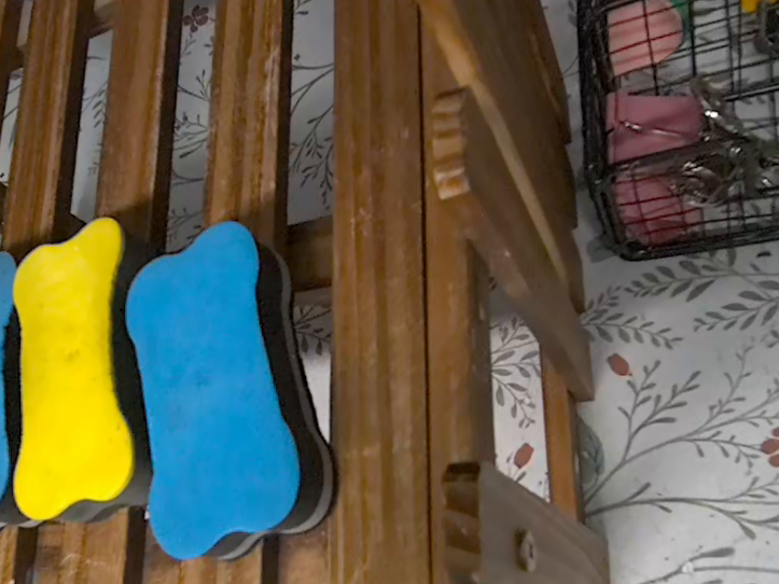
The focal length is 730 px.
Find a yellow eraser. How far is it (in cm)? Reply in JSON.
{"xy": [79, 455], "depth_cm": 17.8}
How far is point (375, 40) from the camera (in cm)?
19.5
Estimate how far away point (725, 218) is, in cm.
28.5
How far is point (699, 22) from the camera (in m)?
0.309
